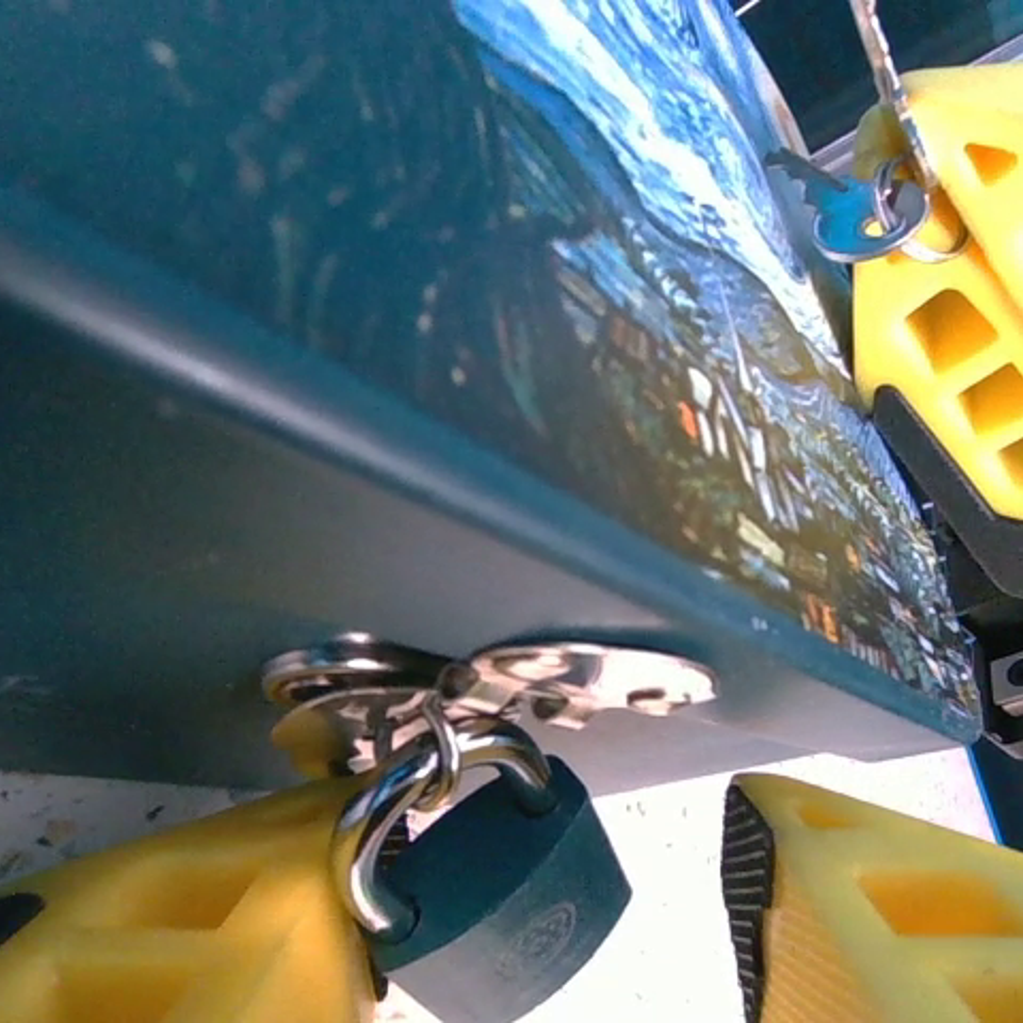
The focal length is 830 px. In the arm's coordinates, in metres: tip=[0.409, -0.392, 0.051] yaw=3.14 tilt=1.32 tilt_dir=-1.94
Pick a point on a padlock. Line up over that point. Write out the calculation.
Padlock: at (501, 915)
Spot straight below the gripper: (560, 815)
Error right in the image ≈ -0.019 m
Error up in the image ≈ -0.015 m
Image right, in the arm's axes = (cos(yaw), sin(yaw)) = (cos(3.14), sin(3.14)) = (-1.000, 0.002)
Image up, in the arm's axes = (-sin(yaw), cos(yaw)) = (-0.002, -1.000)
Move = error right × image right + error up × image up = -0.019 × (-1.000, 0.002) + (-0.015) × (-0.002, -1.000) = (0.019, 0.015) m
Goal = tip + move = (0.409, -0.392) + (0.019, 0.015) = (0.428, -0.377) m
Distance to move = √(0.019² + 0.015²) = 0.024 m
Lined up to begin with (within 0.02 m)? 0.024 ≥ 0.02, so no
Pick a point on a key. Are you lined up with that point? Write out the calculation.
Key: at (832, 197)
Spot straight below the gripper: (560, 815)
Error right in the image ≈ -0.004 m
Error up in the image ≈ 0.074 m
Image right, in the arm's axes = (cos(yaw), sin(yaw)) = (cos(3.14), sin(3.14)) = (-1.000, 0.002)
Image up, in the arm's axes = (-sin(yaw), cos(yaw)) = (-0.002, -1.000)
Move = error right × image right + error up × image up = -0.004 × (-1.000, 0.002) + 0.074 × (-0.002, -1.000) = (0.004, -0.074) m
Goal = tip + move = (0.409, -0.392) + (0.004, -0.074) = (0.413, -0.466) m
Distance to move = √(0.004² + (-0.074)²) = 0.074 m
Lined up (within 0.02 m)? 0.074 ≥ 0.02, so no
